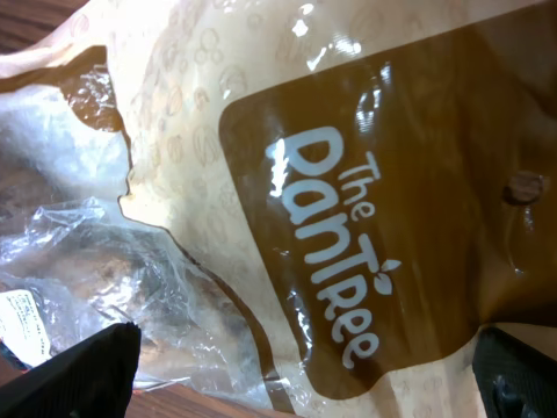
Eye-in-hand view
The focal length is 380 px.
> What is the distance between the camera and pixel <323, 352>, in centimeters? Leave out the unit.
9.8
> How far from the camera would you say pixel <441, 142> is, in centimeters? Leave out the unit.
7.3
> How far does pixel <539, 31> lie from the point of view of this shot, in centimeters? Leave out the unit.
6.2
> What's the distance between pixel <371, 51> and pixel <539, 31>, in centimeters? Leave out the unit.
2.9
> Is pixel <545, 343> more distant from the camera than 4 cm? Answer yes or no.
Yes.
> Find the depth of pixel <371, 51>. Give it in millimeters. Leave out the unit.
71
